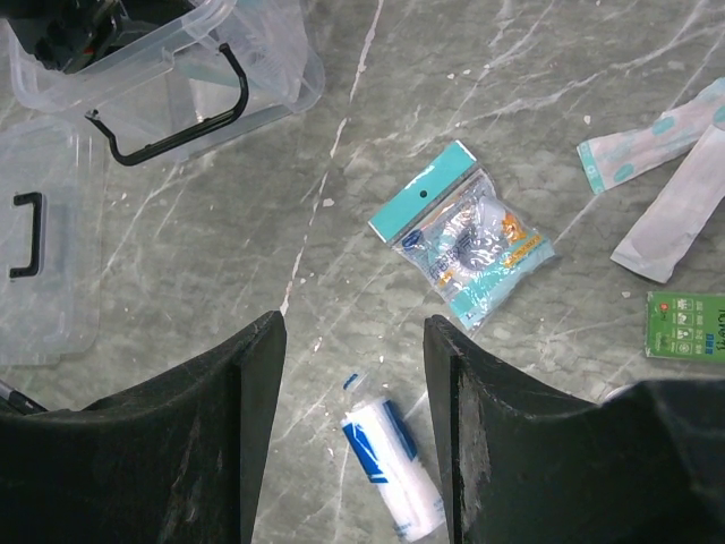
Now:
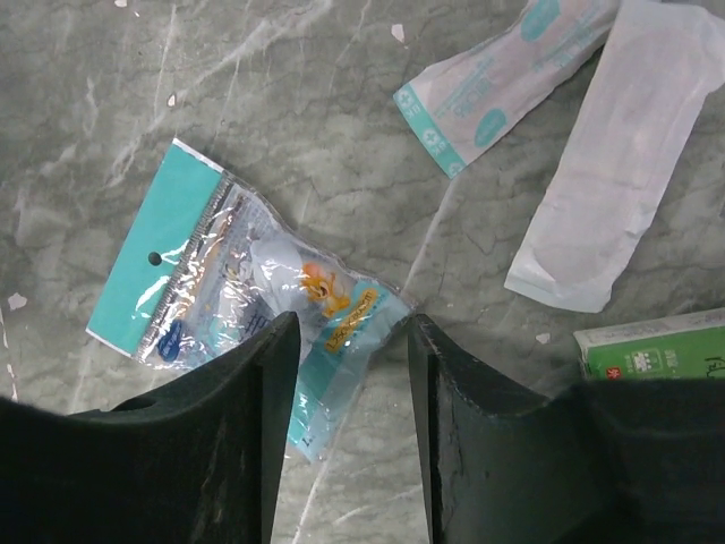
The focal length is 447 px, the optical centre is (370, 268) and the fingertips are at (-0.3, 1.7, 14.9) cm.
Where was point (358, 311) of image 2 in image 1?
[530, 244]
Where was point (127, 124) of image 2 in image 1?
[430, 129]
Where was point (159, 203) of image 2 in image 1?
[436, 167]
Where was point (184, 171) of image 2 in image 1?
[456, 156]
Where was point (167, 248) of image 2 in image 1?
[431, 191]
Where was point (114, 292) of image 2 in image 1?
[394, 207]
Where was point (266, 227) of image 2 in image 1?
[489, 193]
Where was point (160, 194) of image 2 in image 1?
[439, 163]
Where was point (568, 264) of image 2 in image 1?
[651, 248]
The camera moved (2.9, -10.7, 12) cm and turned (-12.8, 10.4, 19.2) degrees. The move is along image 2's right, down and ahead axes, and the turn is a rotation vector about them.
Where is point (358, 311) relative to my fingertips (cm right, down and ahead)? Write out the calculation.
In image 1: (530, 244)
Lens distortion: small
Without the rotation = (530, 244) rotated by (12.8, -10.4, -19.2) degrees = (416, 107)
Disparity in y = 107 - 311 = -204 px
Pixels from centre = 107 - 268 = -161 px
Depth = (focal length * move down - pixels from centre * move ahead) / disparity = (447 * (-10.7) - (-161) * 12) / (-204) = (-4782.9 - (-1932)) / (-204) = -2850.9 / (-204) = 14.0 cm
Right of the camera = (x - centre x) * depth / focal length = (358 - 370) * 14.0 / 447 = -0.4 cm
Down from the camera = (y - centre y) * depth / focal length = (311 - 268) * 14.0 / 447 = 1.3 cm
Offset = (right, down, depth) - fingertips = (-0.4, 1.3, 14.0) - (-0.3, 1.7, 14.9) = (-0.1, -0.4, -0.9) cm
Between the fingers? yes
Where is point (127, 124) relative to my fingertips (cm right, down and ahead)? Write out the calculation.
In image 1: (430, 129)
Lens distortion: small
Without the rotation = (430, 129) rotated by (12.8, -10.4, -19.2) degrees = (279, 11)
Disparity in x = 279 - 127 = 152 px
Pixels from centre = 279 - 370 = -91 px
Depth = (focal length * move right - pixels from centre * move ahead) / disparity = (447 * 2.9 - (-91) * 12) / 152 = (1296.3 - (-1092)) / 152 = 2388.3 / 152 = 15.7 cm
Right of the camera: about -8.7 cm
Down from the camera: about -5.1 cm
Offset = (right, down, depth) - fingertips = (-8.7, -5.1, 15.7) - (-0.3, 1.7, 14.9) = (-8.4, -6.8, 0.8) cm
Between the fingers? no
